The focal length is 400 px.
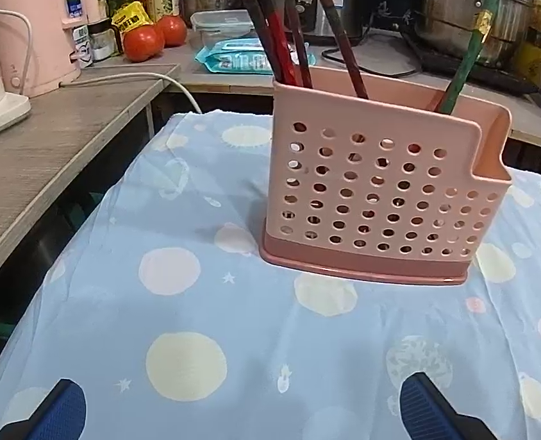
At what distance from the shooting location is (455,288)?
0.307 meters

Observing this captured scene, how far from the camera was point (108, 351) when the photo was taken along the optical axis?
0.788 feet

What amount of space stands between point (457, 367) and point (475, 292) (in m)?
0.084

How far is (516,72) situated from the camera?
0.737 meters

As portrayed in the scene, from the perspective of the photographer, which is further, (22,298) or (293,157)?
(22,298)

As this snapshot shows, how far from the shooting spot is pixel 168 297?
0.280 metres

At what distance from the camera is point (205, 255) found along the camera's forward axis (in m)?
0.314

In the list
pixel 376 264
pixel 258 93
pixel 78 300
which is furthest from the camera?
pixel 258 93

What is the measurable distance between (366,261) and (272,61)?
0.167m

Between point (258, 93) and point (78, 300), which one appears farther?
point (258, 93)

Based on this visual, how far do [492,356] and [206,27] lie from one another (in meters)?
0.725

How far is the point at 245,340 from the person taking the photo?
0.844ft

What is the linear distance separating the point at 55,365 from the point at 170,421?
93 millimetres

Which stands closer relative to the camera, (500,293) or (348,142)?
(348,142)

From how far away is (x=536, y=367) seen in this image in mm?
245

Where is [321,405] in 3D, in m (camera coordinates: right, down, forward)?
(0.033, 0.113, 0.224)

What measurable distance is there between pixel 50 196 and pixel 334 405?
0.975ft

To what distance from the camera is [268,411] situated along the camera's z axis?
0.219 m

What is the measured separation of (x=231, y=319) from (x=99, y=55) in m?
0.720

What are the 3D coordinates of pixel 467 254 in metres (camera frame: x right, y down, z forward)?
(0.166, 0.025, 0.301)

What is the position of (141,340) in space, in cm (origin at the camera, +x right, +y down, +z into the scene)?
(-8.8, 8.2, 25.0)

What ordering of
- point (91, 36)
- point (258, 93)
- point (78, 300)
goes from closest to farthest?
1. point (78, 300)
2. point (258, 93)
3. point (91, 36)

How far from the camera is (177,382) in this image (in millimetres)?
229
